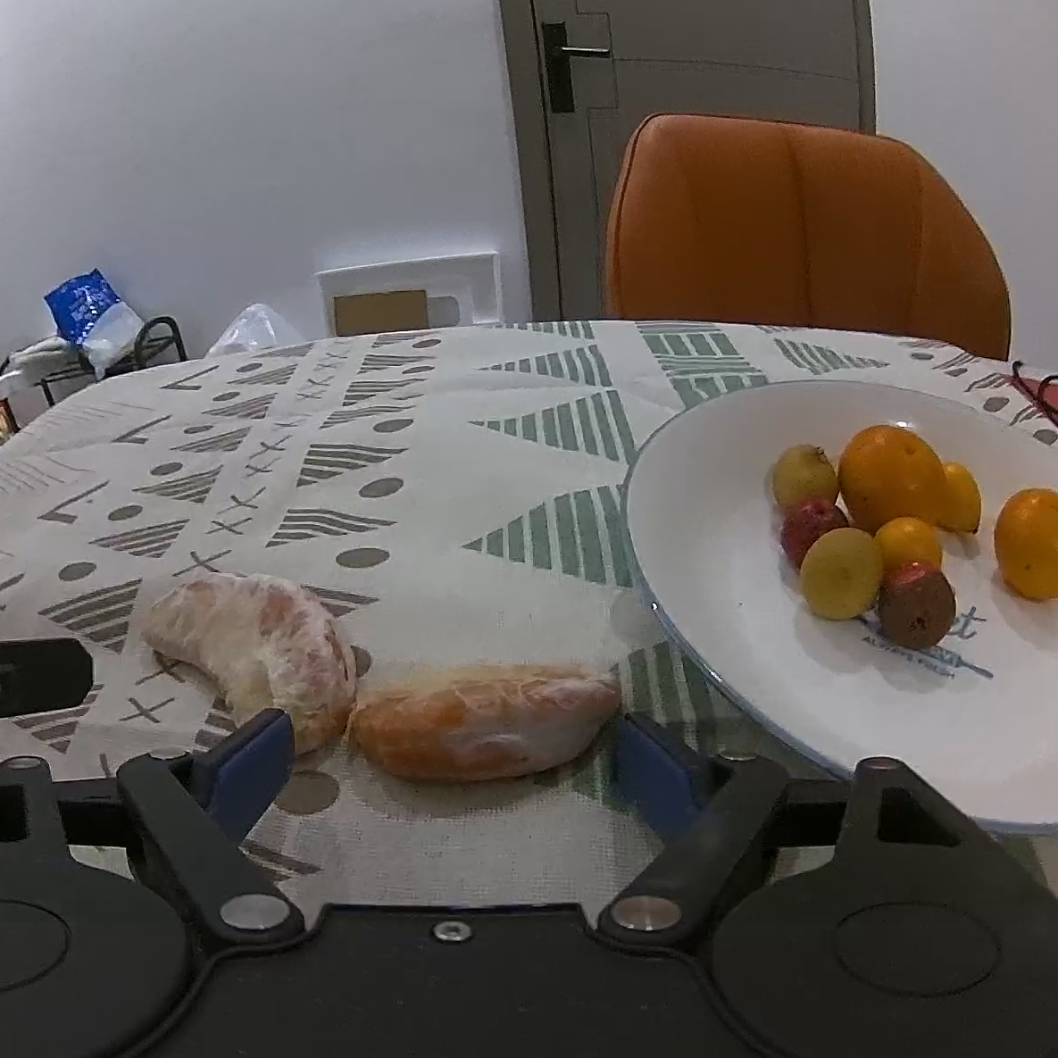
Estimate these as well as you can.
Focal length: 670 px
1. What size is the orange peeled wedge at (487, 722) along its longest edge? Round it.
about 7cm
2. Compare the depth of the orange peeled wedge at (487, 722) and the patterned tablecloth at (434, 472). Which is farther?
the patterned tablecloth
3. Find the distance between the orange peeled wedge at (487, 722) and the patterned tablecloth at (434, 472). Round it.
about 14cm
